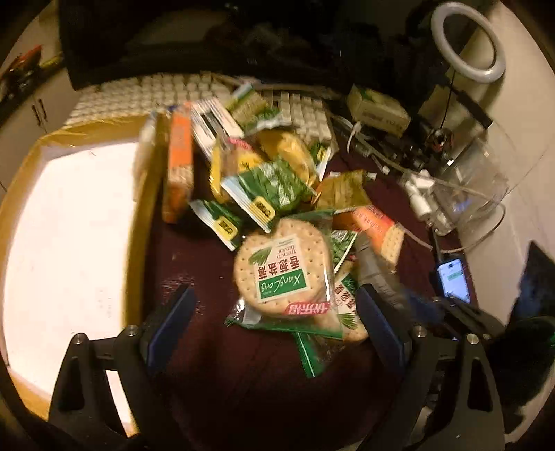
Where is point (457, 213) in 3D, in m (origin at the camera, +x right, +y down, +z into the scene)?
(0.275, -0.025, 0.236)

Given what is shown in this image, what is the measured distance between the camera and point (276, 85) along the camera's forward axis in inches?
10.04

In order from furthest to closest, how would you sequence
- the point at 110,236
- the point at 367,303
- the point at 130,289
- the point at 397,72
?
the point at 397,72, the point at 110,236, the point at 130,289, the point at 367,303

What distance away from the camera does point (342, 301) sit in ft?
0.528

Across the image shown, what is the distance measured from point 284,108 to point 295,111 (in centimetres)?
1.6

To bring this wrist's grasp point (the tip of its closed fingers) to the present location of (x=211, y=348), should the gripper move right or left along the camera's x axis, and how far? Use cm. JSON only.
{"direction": "left", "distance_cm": 4.7}

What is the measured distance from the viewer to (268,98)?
26.7 centimetres

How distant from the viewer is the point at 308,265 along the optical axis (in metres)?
0.142

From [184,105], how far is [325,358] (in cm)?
27.0

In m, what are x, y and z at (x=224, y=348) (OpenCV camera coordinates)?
(-0.038, 0.088, 0.139)

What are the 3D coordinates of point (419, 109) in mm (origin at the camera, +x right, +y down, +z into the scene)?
(266, -222, 278)

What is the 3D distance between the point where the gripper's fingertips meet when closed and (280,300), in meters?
0.014

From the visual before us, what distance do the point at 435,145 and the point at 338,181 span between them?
227 millimetres

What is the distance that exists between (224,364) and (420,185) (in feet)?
1.110

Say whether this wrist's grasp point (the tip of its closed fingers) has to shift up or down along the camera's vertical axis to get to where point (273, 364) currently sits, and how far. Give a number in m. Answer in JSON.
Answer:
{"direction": "down", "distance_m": 0.067}

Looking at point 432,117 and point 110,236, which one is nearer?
point 110,236

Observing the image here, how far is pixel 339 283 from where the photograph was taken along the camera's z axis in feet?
0.549

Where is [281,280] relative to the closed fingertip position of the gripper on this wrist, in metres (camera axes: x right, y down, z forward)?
(0.004, 0.000, 0.013)

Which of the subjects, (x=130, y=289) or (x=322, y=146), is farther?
(x=322, y=146)

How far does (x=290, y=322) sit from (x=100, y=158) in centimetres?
28.0

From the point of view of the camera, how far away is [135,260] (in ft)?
0.440

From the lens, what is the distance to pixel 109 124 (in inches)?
7.04

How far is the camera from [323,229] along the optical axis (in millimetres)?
156

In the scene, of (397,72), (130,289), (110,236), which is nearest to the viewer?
(130,289)

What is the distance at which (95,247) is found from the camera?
14.7cm

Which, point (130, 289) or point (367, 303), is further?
point (130, 289)

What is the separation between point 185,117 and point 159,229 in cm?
11.0
